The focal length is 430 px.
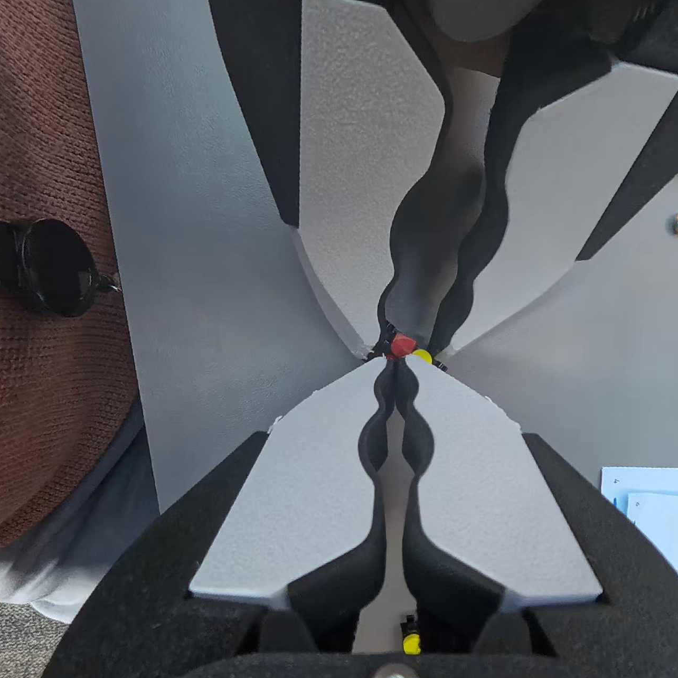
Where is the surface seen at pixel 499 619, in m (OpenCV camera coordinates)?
(0.022, 0.039, 0.052)

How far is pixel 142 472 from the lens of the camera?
0.926 feet

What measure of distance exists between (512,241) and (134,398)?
0.773ft

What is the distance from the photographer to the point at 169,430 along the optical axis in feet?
0.513

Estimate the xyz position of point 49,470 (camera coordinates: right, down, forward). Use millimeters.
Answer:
(-136, 66, 218)

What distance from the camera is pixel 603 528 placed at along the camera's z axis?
0.064 metres

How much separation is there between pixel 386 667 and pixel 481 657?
0.039ft

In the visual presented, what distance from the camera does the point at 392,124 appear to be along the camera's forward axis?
0.086m

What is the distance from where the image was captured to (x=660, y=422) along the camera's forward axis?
0.507 ft

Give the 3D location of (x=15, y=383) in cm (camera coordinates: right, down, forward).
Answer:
(-11.2, 1.8, 16.6)

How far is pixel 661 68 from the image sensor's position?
0.076 metres

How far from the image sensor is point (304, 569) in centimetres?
6.3

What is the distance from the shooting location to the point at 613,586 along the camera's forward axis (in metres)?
0.055

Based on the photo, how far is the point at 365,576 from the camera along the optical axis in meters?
0.066

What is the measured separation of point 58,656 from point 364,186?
9.3 centimetres
